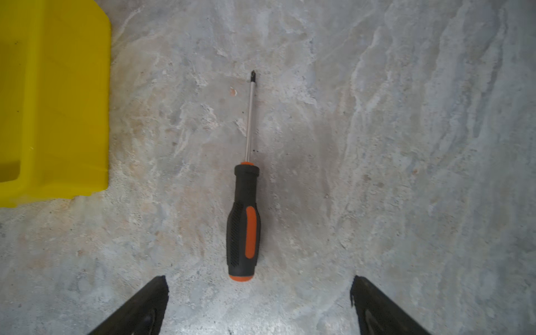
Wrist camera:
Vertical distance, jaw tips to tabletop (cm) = 9.0
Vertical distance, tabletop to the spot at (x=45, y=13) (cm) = 7.7
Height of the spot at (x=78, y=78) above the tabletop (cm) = 4.3
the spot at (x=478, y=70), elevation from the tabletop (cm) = 0.0
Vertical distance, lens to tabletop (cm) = 19.0
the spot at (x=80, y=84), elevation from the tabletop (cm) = 4.0
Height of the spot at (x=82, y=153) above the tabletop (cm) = 3.3
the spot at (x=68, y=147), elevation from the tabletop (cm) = 4.8
